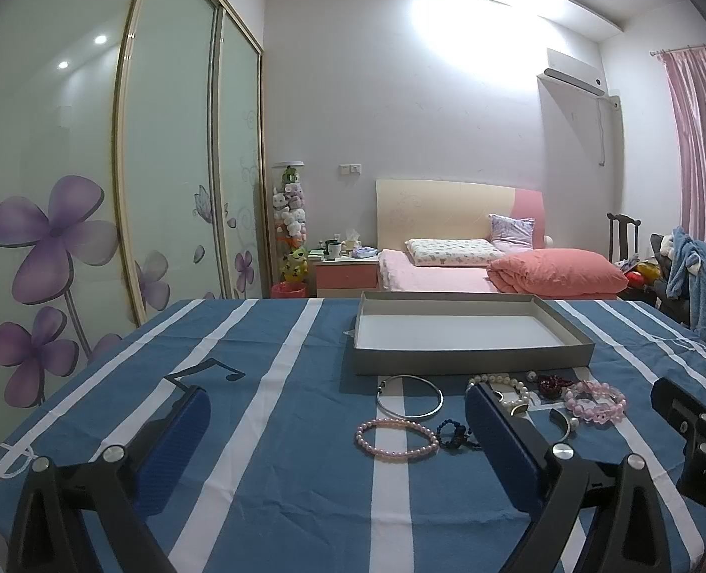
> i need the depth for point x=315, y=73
about 205.1 cm
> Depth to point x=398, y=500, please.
about 18.1 cm
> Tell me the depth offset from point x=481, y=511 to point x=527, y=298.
about 34.4 cm
